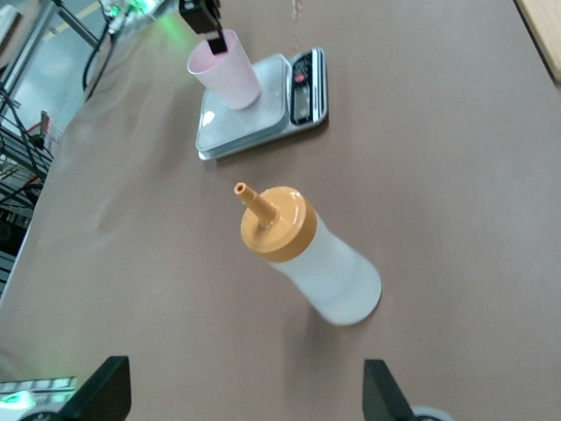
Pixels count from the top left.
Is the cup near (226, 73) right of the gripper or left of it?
left
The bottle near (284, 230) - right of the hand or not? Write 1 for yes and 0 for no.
1
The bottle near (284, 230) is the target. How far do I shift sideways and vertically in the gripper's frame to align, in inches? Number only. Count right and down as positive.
0.7, -1.7
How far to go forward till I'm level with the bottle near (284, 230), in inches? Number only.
4.3
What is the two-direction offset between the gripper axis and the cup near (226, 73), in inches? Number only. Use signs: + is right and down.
-1.9, -8.2
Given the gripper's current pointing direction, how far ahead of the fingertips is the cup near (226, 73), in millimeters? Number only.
371
